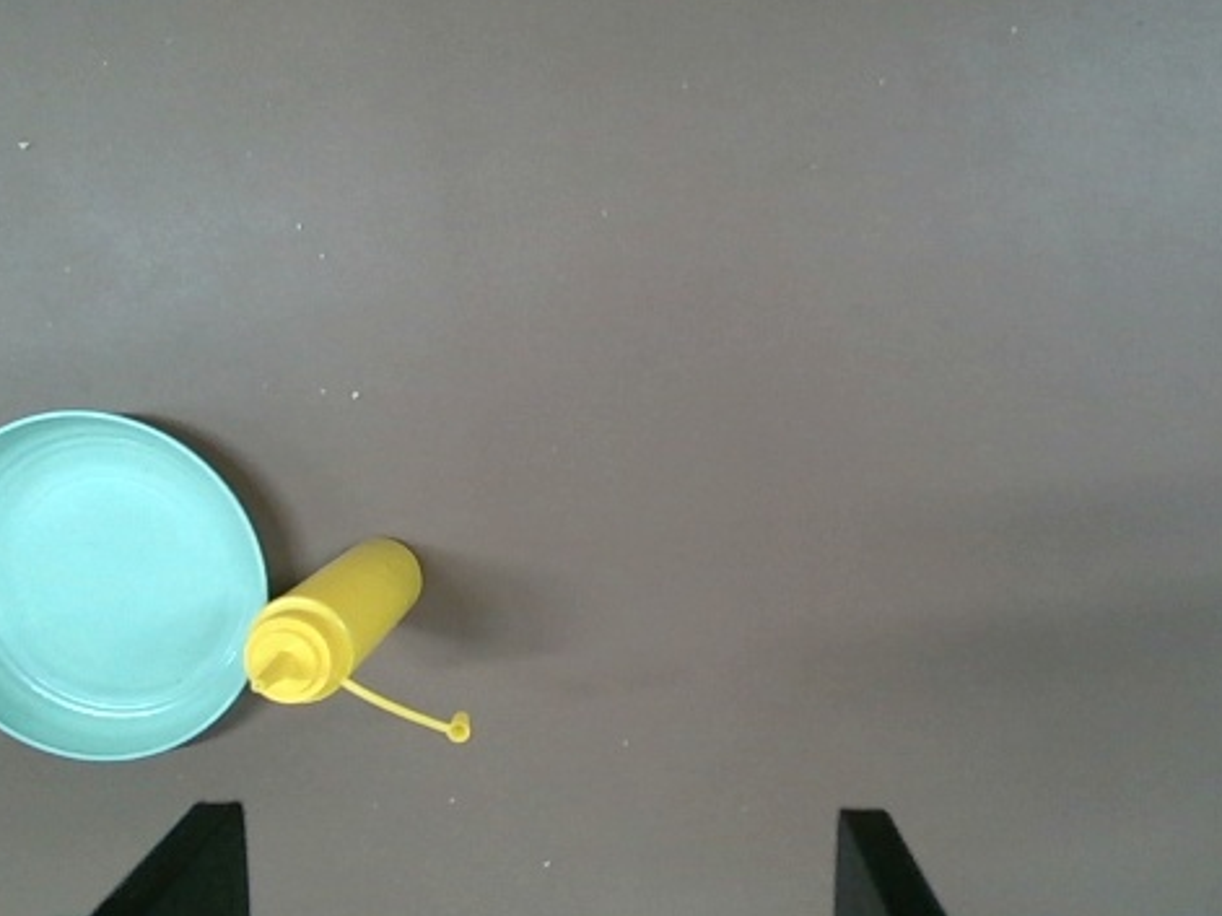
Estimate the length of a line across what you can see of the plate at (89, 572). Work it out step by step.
Real size: about 19.7 cm
Opposite edges: (46, 748), (128, 418)
Apparent size = sqrt((128 - 46)^2 + (748 - 418)^2) = 340 px
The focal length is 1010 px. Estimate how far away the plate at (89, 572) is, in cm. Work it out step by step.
Depth = focal length * real size / apparent size = 1010 * 19.7 / 340 = 58.5 cm
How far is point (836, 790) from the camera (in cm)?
57.9
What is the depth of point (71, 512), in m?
0.563
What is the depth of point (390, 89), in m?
0.531
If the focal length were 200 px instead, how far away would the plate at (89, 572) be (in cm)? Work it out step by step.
Depth = focal length * real size / apparent size = 200 * 19.7 / 340 = 11.6 cm
